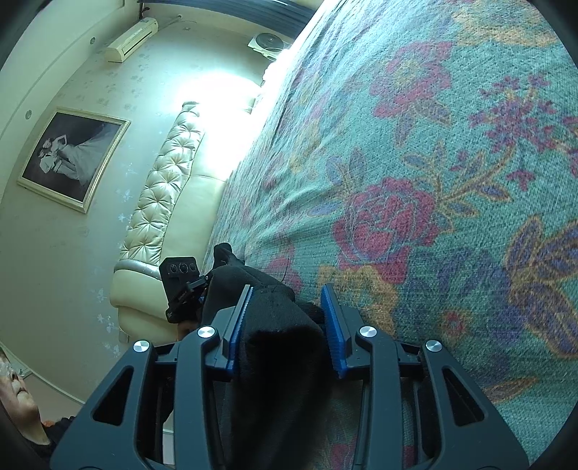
black pants pixel - x=278, y=343
depth diff the point at x=135, y=302 - the teal bedspread at pixel x=433, y=180 - 898 mm
cream tufted headboard position in the image - x=162, y=188
